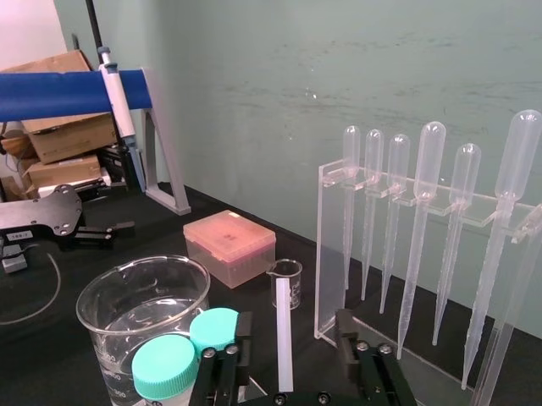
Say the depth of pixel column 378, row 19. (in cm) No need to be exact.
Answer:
63 centimetres
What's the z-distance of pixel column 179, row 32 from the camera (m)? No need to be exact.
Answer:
1.14 metres
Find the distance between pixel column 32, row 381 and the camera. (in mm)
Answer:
314 millimetres
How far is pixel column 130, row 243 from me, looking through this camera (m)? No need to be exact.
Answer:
0.56 metres
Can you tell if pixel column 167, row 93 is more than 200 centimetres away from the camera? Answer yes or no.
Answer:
No
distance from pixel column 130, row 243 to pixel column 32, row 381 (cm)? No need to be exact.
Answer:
27 centimetres
